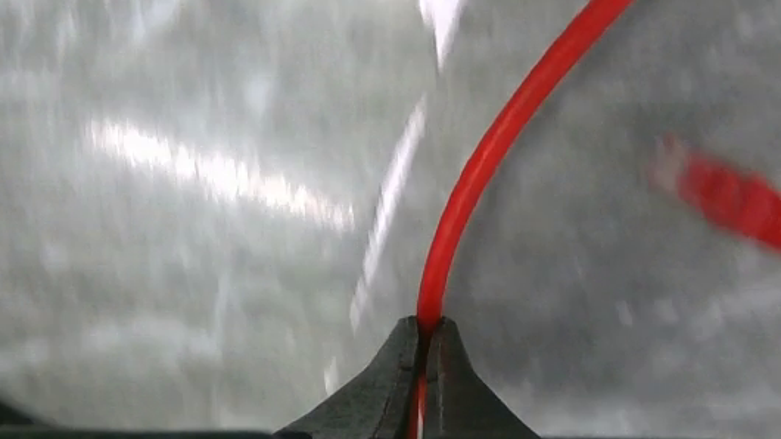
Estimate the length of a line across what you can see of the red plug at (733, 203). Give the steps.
Actual span ~ 1.4 cm
Opposite edges: (723, 228), (747, 174)
Span in the image = sqrt((747 - 723)**2 + (228 - 174)**2) = 59 px
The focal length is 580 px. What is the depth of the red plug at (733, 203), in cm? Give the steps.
Distance from the camera = focal length * actual span / span in the image = 580 * 1.4 / 59 = 13.8 cm
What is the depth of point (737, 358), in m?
0.16
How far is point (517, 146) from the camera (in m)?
0.14
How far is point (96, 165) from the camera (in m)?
0.15
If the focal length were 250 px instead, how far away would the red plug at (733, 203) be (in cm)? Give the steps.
Distance from the camera = focal length * actual span / span in the image = 250 * 1.4 / 59 = 5.9 cm
